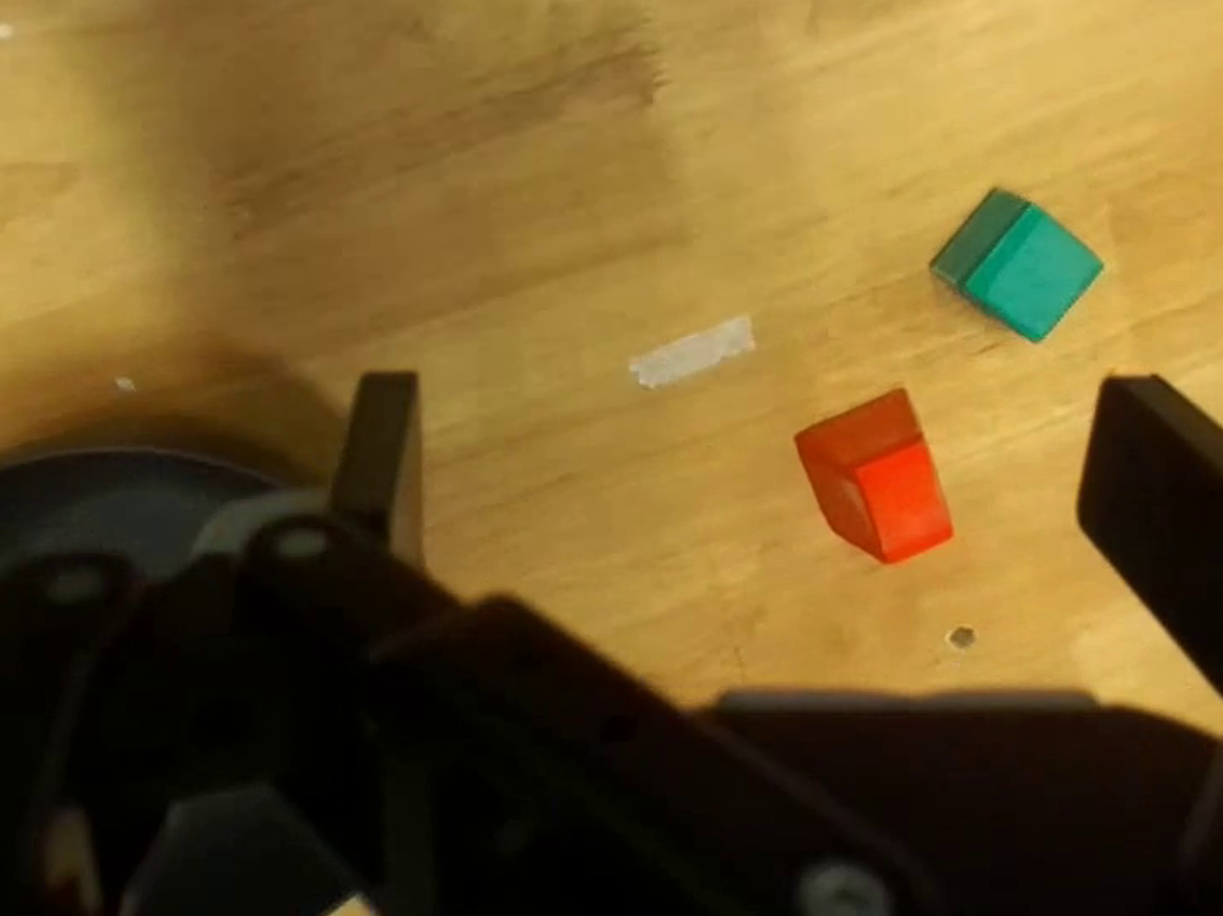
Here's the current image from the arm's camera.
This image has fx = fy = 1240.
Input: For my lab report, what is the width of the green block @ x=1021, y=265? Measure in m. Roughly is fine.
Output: 0.04 meters
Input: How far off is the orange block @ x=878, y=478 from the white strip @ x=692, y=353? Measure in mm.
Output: 69 millimeters
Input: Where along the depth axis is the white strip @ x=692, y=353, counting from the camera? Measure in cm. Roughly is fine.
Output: 39 centimeters
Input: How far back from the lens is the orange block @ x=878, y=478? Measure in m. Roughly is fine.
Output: 0.38 meters
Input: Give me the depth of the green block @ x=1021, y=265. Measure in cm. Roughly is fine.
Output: 38 centimeters
